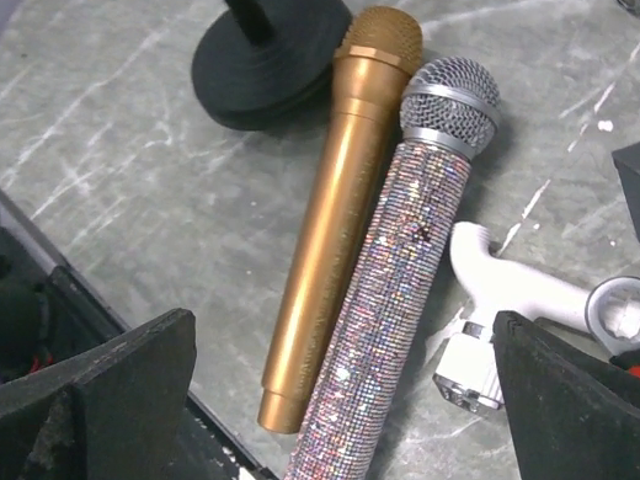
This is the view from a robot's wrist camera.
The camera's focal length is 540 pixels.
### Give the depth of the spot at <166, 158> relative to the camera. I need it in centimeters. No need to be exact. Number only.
39

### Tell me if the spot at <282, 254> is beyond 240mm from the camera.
Yes

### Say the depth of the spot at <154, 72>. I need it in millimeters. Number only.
419

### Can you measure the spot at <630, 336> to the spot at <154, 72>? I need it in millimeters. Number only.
369

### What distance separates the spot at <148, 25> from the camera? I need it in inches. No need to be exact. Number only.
17

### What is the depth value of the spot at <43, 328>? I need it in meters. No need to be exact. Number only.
0.38

